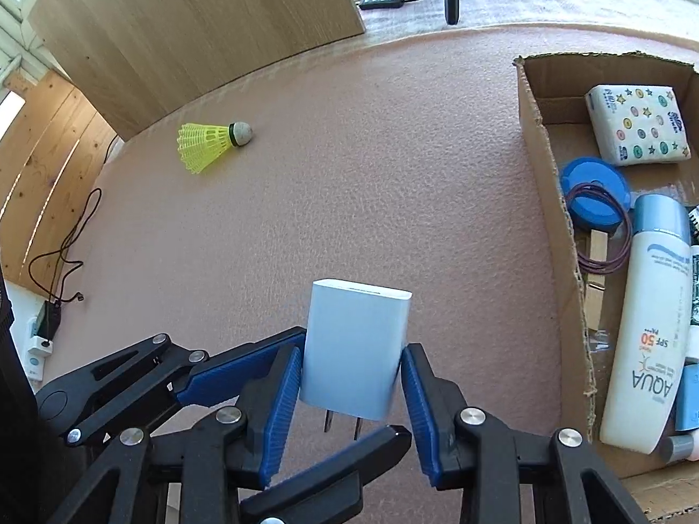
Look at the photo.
Input: To keep a napkin apart from the yellow shuttlecock, which side of the photo, right or left, should it be placed on?
Output: right
Input: If the photo is cropped starting at the upper edge, would the white plug charger be removed before the yellow shuttlecock?
Output: no
Input: Suppose the blue tape roll and a cup placed at the exact middle of the image trade positions. Which way does the blue tape roll travel, right or left?
Output: left
Input: If the yellow shuttlecock and the blue tape roll were towed in a line straight toward the camera, would the blue tape roll be in front?
Output: yes
Input: Would denying that the white plug charger is to the left of the blue tape roll be a mistake?
Output: yes
Input: Suppose you tipped the photo onto its side so its top edge faced right. Which of the yellow shuttlecock or the white plug charger would sit nearer the left edge?
Output: the white plug charger
